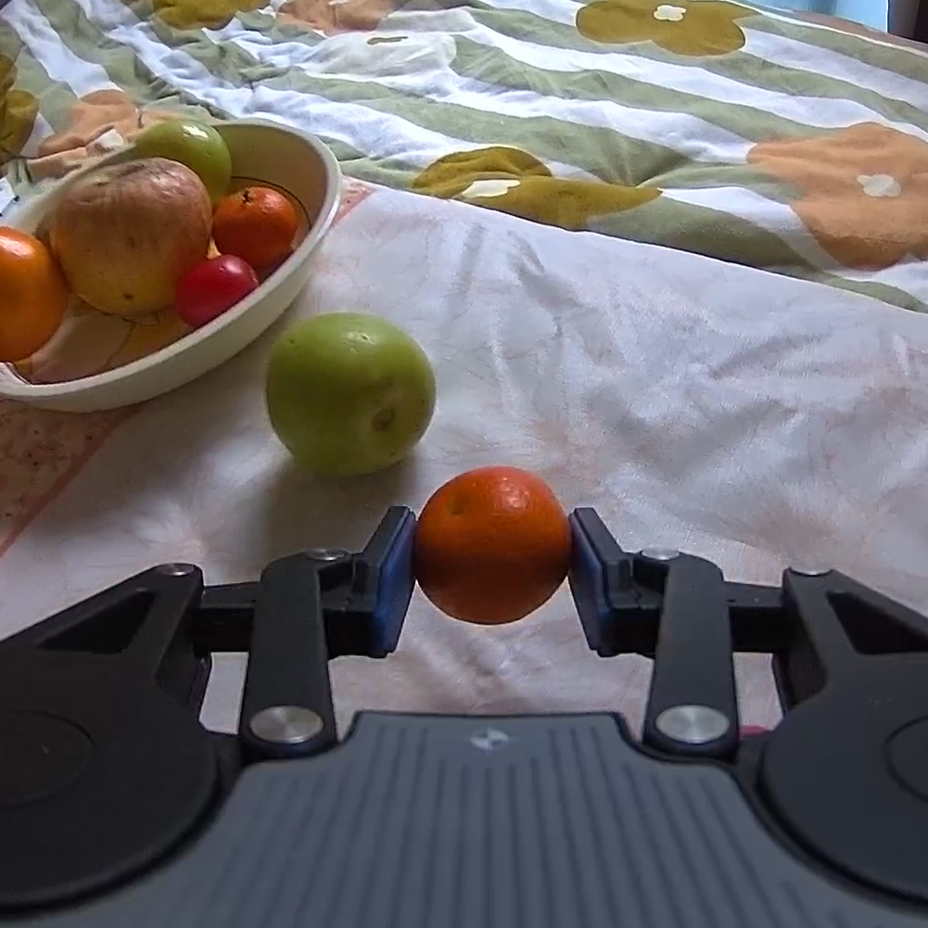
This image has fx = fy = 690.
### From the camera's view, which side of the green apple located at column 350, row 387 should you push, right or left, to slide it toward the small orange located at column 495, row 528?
Left

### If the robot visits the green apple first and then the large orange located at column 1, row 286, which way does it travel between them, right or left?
Left

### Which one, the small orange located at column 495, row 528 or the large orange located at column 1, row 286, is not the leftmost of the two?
The small orange

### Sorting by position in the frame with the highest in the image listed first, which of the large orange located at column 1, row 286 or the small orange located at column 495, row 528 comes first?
The large orange

